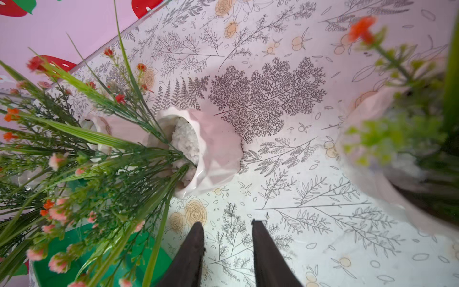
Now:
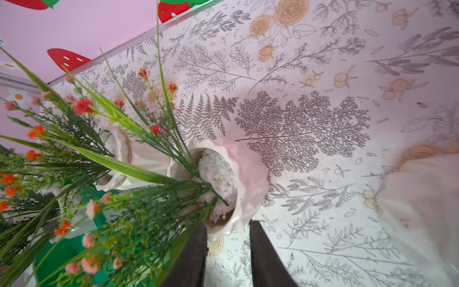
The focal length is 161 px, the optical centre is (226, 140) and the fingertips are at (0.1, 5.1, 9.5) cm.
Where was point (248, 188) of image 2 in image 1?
[211, 146]
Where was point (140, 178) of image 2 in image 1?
[109, 144]
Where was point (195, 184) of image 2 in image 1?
[165, 151]
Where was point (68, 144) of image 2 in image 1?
[46, 127]
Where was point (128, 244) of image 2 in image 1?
[97, 199]
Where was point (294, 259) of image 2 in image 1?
[270, 218]
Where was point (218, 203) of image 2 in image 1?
[190, 169]
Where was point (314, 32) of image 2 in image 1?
[271, 3]
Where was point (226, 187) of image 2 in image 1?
[196, 152]
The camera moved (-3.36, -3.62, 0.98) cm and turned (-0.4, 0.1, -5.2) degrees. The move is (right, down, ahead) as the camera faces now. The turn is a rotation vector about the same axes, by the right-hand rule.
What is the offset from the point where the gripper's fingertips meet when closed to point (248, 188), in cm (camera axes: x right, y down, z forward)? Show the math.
In image 1: (211, 146)
Lens distortion: small
Without the rotation = (211, 146) rotated by (0.4, -0.1, 5.2) degrees = (210, 143)
Shift in y = 143 - 188 = -45 px
Pixels from centre = 143 - 140 = 3 px
Depth = (focal length · move down - pixels from centre · move ahead) / shift = (161 · (-3.62) - 3 · 0.98) / (-45) = (-582.82 - 2.94) / (-45) = -585.76 / (-45) = 13.0 cm
Right of the camera ≈ 1.7 cm
Down from the camera ≈ 3.6 cm
From the fingertips = (right, down, depth) - fingertips = (1.7, 3.6, 13.0) - (0.1, 5.1, 9.5) = (1.6, -1.5, 3.5) cm
If I closed now, would that point be between the fingertips? no
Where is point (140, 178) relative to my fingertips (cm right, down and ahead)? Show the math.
In image 1: (109, 144)
Lens distortion: small
Without the rotation = (109, 144) rotated by (0.4, -0.1, 5.2) degrees = (109, 132)
Shift in y = 132 - 178 = -46 px
Pixels from centre = 132 - 140 = -8 px
Depth = (focal length · move down - pixels from centre · move ahead) / shift = (161 · (-3.62) - (-8) · 0.98) / (-46) = (-582.82 - (-7.84)) / (-46) = -574.98 / (-46) = 12.5 cm
Right of the camera ≈ -6.7 cm
Down from the camera ≈ 2.7 cm
From the fingertips = (right, down, depth) - fingertips = (-6.7, 2.7, 12.5) - (0.1, 5.1, 9.5) = (-6.8, -2.4, 3.0) cm
If I closed now, would that point be between the fingertips? no
